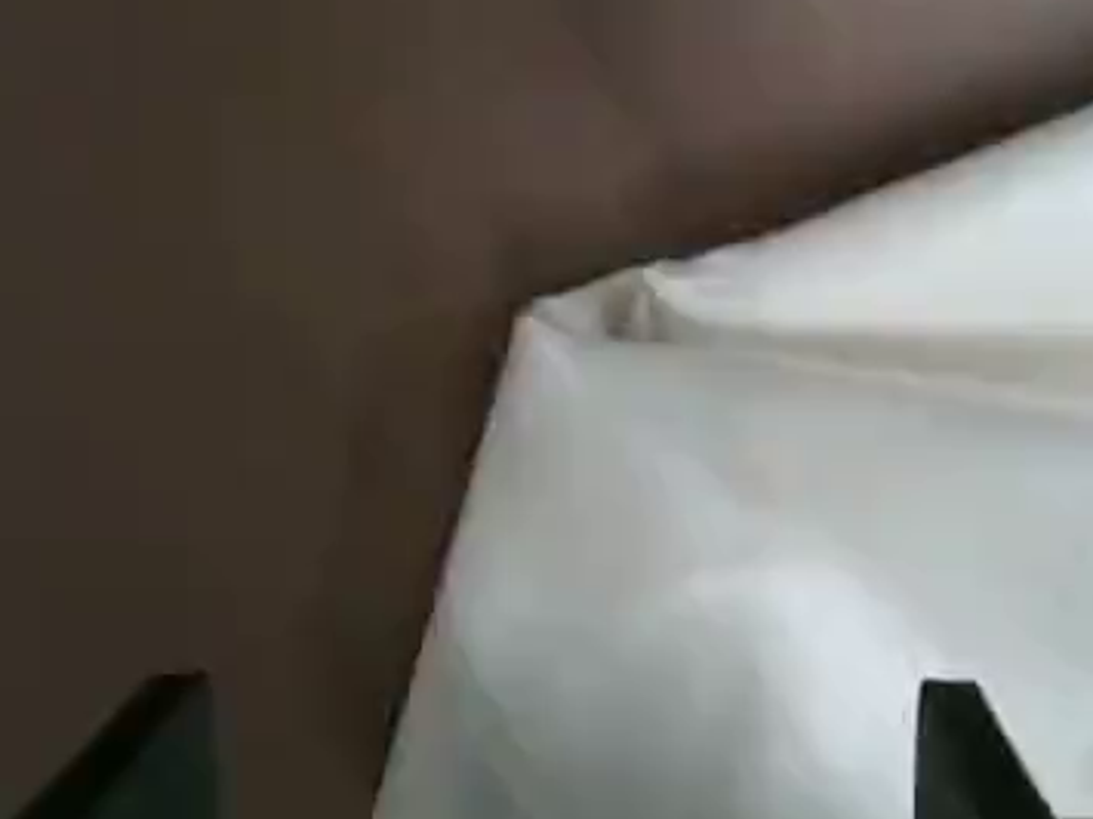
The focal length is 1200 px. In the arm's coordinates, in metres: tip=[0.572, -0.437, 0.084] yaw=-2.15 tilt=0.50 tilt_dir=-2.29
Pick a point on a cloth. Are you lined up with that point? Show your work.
Cloth: pixel (1011, 423)
Where the gripper would land: (392, 502)
Error right in the picture ~ 0.127 m
Error up in the picture ~ 0.005 m
Picture right, in the arm's axes = (cos(yaw), sin(yaw)) = (cos(-2.15), sin(-2.15)) = (-0.547, -0.837)
Picture up, in the arm's axes = (-sin(yaw), cos(yaw)) = (0.837, -0.547)
Move = error right * picture right + error up * picture up = 0.127 * (-0.547, -0.837) + 0.005 * (0.837, -0.547) = (-0.065, -0.109) m
New position = tip + move = (0.572, -0.437) + (-0.065, -0.109) = (0.507, -0.546) m
Length of the move = sqrt((-0.065)**2 + (-0.109)**2) = 0.127 m
Lined up (within 0.02 m)? 0.127 >= 0.02, so no
